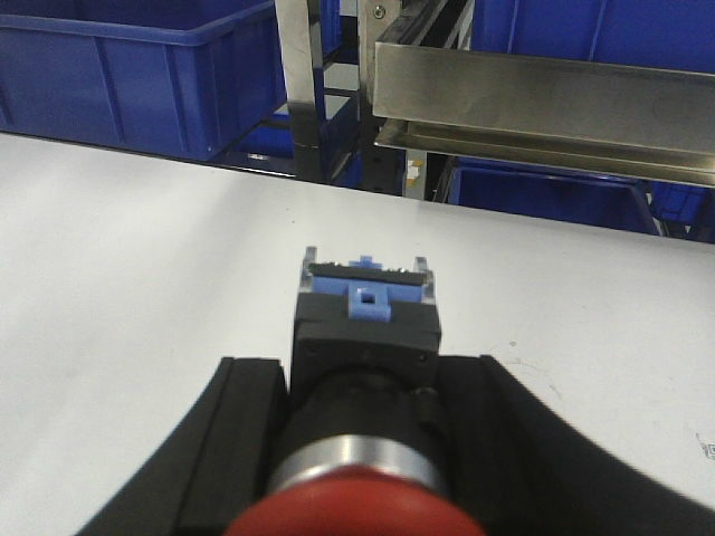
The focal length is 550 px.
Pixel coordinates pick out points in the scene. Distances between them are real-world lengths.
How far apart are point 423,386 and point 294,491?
4.1 cm

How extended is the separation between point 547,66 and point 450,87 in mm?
85

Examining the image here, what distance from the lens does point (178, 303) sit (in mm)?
525

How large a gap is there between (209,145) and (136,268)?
26.1 cm

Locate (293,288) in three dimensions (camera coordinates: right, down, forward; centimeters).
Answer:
(-6.2, 3.8, 53.6)

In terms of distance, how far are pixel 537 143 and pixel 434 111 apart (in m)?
0.113

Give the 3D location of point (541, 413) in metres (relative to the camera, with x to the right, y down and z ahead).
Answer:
(0.030, 0.027, 0.091)

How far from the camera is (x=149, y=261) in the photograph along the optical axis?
1.853 ft

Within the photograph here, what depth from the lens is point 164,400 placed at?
1.473 ft

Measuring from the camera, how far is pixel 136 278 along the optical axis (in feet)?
1.798

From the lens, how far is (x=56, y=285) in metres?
0.544

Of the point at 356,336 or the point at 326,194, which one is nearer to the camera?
the point at 356,336

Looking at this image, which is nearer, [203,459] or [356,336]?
[203,459]

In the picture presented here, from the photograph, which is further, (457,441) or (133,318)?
(133,318)

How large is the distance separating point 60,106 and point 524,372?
2.322 ft

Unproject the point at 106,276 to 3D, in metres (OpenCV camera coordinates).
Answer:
(-0.248, 0.026, 0.552)

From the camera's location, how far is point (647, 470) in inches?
15.87

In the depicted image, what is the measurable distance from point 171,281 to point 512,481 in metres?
0.507

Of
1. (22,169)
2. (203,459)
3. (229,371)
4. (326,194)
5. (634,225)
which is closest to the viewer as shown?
(203,459)

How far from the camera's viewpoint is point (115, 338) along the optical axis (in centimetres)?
49.5

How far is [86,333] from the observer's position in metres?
0.500

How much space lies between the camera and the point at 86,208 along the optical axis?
0.629 meters

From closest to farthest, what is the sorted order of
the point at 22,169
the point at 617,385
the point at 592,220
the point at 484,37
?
1. the point at 617,385
2. the point at 484,37
3. the point at 22,169
4. the point at 592,220
